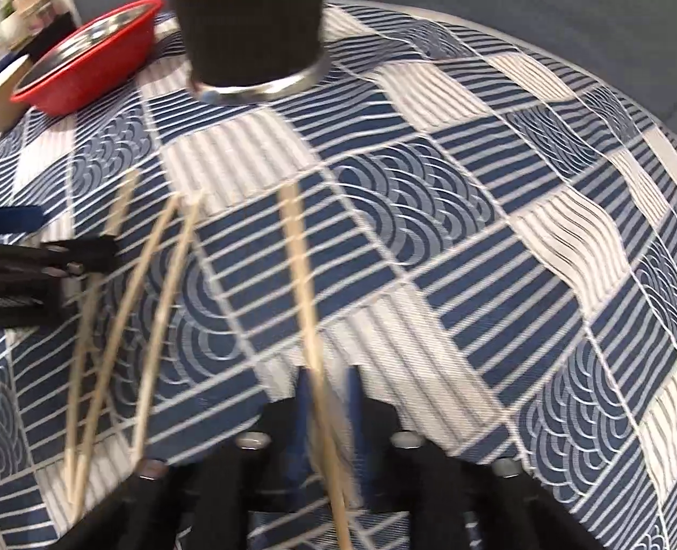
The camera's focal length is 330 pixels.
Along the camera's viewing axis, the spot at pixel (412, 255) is 0.153 metres out.
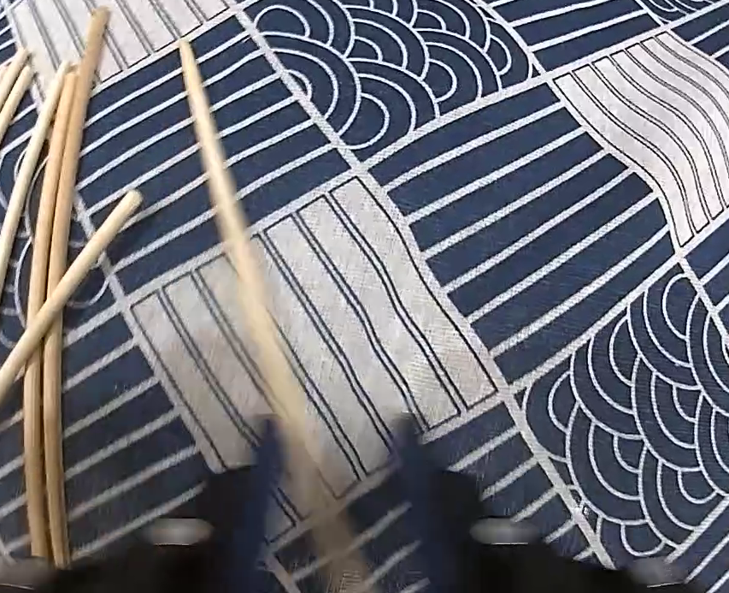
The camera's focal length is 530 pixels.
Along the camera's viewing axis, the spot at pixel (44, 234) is 0.135 metres out.
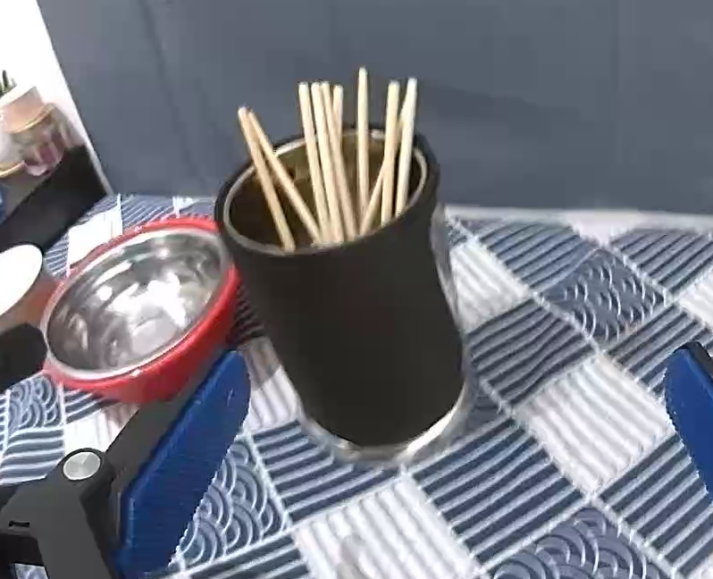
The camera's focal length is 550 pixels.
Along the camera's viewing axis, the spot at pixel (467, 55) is 0.363 metres out.
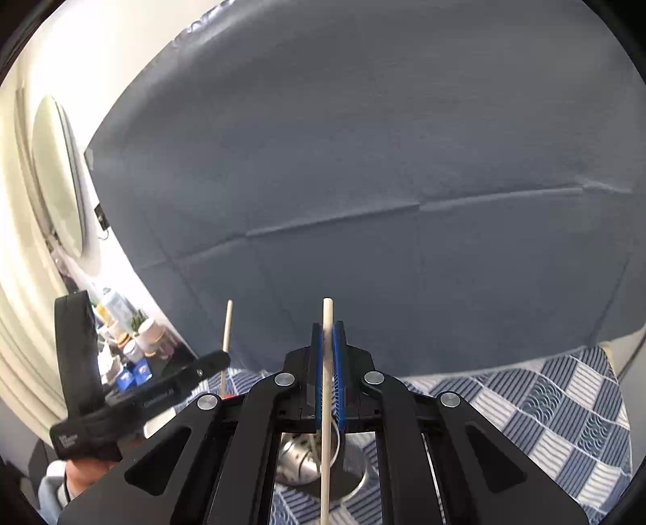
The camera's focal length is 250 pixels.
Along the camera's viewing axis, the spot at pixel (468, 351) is 0.325 metres out.
